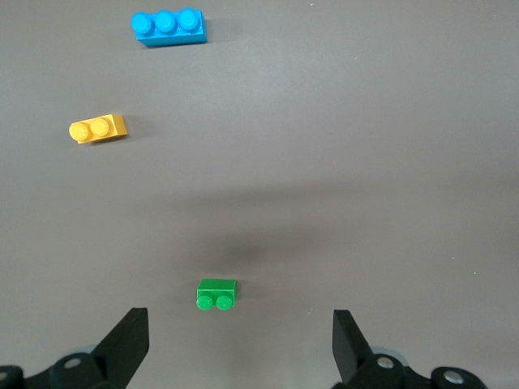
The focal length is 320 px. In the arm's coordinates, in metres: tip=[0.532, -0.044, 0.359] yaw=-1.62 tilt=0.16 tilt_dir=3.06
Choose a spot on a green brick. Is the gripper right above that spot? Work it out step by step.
Green brick: pixel (216, 294)
Where the gripper would land: (256, 179)
Gap right in the image ≈ -0.072 m
Gap up in the image ≈ -0.189 m
Image right, in the arm's axes = (cos(yaw), sin(yaw)) = (cos(-1.62), sin(-1.62)) = (-0.049, -0.999)
Image up, in the arm's axes = (-sin(yaw), cos(yaw)) = (0.999, -0.049)
Move = gap right × image right + gap up × image up = -0.072 × (-0.049, -0.999) + (-0.189) × (0.999, -0.049) = (-0.185, 0.081) m
New position = tip + move = (0.532, -0.044) + (-0.185, 0.081) = (0.347, 0.037) m
Length of the move = √((-0.185)² + 0.081²) = 0.202 m
Lined up (within 0.02 m)? 0.202 ≥ 0.02, so no
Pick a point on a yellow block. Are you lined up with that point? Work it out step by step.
Yellow block: pixel (99, 128)
Where the gripper would land: (256, 179)
Gap right in the image ≈ -0.224 m
Gap up in the image ≈ 0.091 m
Image right, in the arm's axes = (cos(yaw), sin(yaw)) = (cos(-1.62), sin(-1.62)) = (-0.049, -0.999)
Image up, in the arm's axes = (-sin(yaw), cos(yaw)) = (0.999, -0.049)
Move = gap right × image right + gap up × image up = -0.224 × (-0.049, -0.999) + 0.091 × (0.999, -0.049) = (0.102, 0.219) m
New position = tip + move = (0.532, -0.044) + (0.102, 0.219) = (0.634, 0.175) m
Length of the move = √(0.102² + 0.219²) = 0.242 m
Lined up (within 0.02 m)? 0.242 ≥ 0.02, so no
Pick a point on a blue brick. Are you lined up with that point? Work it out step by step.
Blue brick: pixel (169, 27)
Where the gripper would land: (256, 179)
Gap right in the image ≈ -0.109 m
Gap up in the image ≈ 0.222 m
Image right, in the arm's axes = (cos(yaw), sin(yaw)) = (cos(-1.62), sin(-1.62)) = (-0.049, -0.999)
Image up, in the arm's axes = (-sin(yaw), cos(yaw)) = (0.999, -0.049)
Move = gap right × image right + gap up × image up = -0.109 × (-0.049, -0.999) + 0.222 × (0.999, -0.049) = (0.227, 0.098) m
New position = tip + move = (0.532, -0.044) + (0.227, 0.098) = (0.759, 0.054) m
Length of the move = √(0.227² + 0.098²) = 0.247 m
Lined up (within 0.02 m)? 0.247 ≥ 0.02, so no
